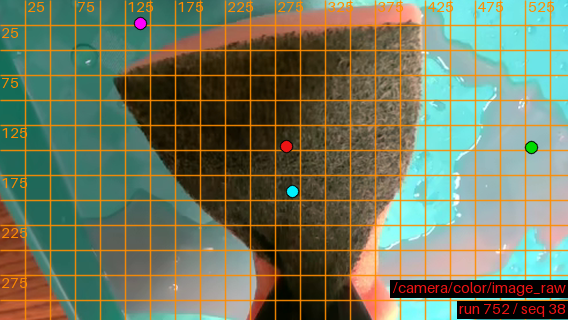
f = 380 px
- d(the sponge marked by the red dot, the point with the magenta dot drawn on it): 93 millimetres
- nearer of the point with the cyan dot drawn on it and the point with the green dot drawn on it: the point with the cyan dot drawn on it
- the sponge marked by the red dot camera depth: 67 millimetres
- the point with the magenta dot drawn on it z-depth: 132 millimetres
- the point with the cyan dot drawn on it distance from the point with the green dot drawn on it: 161 millimetres
